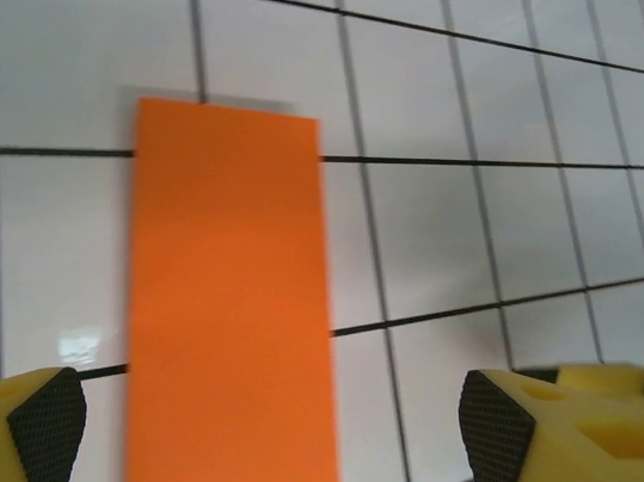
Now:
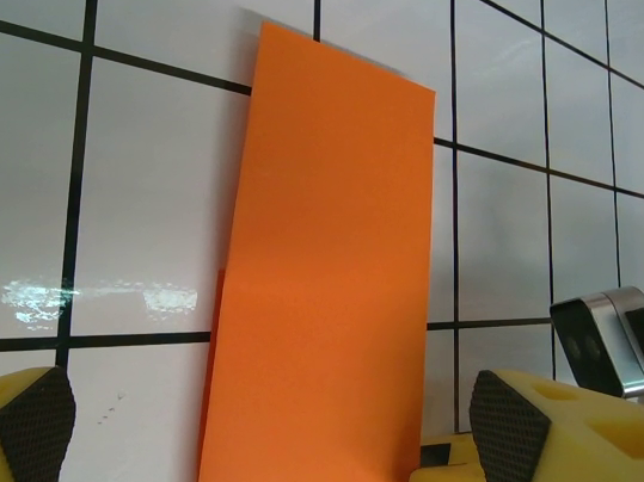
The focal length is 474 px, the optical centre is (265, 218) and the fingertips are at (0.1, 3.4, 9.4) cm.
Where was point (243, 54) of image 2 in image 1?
[131, 125]
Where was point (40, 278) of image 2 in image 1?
out of view
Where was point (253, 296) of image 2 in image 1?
[161, 328]
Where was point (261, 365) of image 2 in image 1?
[176, 387]
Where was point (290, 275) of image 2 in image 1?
[196, 304]
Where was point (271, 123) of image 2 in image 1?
[161, 178]
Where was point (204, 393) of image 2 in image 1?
[129, 416]
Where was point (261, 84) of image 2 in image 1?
[142, 149]
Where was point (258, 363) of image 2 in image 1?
[173, 385]
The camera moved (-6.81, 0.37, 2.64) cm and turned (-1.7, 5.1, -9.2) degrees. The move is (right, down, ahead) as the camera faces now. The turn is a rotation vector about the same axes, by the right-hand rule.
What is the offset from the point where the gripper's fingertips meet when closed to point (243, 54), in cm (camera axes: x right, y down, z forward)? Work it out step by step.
Same point in image 1: (131, 125)
Lens distortion: small
Corrected for the turn = (131, 125) rotated by (1.7, -5.1, 9.2) degrees = (102, 83)
Parallax in x = 102 - 243 = -141 px
Pixels from centre = 102 - 265 = -163 px
Depth = (focal length · move right - pixels from centre · move ahead) / parallax = (474 · (-6.81) - (-163) · 2.64) / (-141) = (-3227.94 - (-430.32)) / (-141) = -2797.62 / (-141) = 19.8 cm
Right of the camera = (x - centre x) · depth / focal length = (243 - 265) · 19.8 / 474 = -0.9 cm
Down from the camera = (y - centre y) · depth / focal length = (54 - 218) · 19.8 / 474 = -6.9 cm
From the fingertips = (right, down, depth) - fingertips = (-0.9, -6.9, 19.8) - (0.1, 3.4, 9.4) = (-1.0, -10.3, 10.4) cm
Would the fingertips close on that exact spot? no
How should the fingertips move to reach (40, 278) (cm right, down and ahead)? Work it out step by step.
Same point in image 1: out of view, so can't triangulate
Depth ≈ 15.1 cm
Right of the camera = (x - centre x) · depth / focal length = (40 - 265) · 15.1 / 474 = -7.2 cm
Down from the camera = (y - centre y) · depth / focal length = (278 - 218) · 15.1 / 474 = 1.9 cm
From the fingertips = (right, down, depth) - fingertips = (-7.2, 1.9, 15.1) - (0.1, 3.4, 9.4) = (-7.3, -1.5, 5.7) cm
Would the fingertips close on that exact spot? no
